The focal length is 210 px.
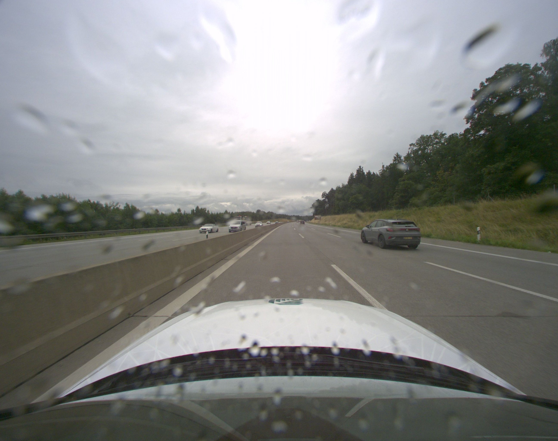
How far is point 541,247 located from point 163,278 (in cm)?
1710

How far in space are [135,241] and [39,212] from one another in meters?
48.1

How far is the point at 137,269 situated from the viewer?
3.83m

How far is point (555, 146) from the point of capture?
24326 millimetres

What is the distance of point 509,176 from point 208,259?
35713mm

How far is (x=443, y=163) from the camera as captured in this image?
1508 inches

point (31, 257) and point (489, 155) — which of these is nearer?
point (31, 257)

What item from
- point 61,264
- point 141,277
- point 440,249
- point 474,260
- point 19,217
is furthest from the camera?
point 19,217

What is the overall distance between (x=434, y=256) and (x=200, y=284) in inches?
352

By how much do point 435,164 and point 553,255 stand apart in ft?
162

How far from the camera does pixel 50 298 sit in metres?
2.38

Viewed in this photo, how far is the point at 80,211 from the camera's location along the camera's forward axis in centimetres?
5413

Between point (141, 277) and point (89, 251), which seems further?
point (89, 251)

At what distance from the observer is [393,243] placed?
33.2 ft

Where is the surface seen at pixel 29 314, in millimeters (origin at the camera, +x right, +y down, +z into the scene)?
(-2640, 974, 2173)

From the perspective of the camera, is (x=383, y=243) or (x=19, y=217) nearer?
(x=383, y=243)

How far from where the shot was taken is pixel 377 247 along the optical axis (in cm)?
1159

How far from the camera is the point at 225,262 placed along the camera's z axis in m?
7.71

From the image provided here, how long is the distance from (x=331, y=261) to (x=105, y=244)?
60.7 feet

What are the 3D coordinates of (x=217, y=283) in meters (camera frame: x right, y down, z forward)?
(-1.67, 1.60, 5.31)

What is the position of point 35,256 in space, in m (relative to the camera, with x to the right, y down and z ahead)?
(-12.90, 1.93, 10.87)

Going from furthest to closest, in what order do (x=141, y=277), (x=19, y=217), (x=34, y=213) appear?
1. (x=34, y=213)
2. (x=19, y=217)
3. (x=141, y=277)

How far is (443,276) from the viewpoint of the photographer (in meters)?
5.62
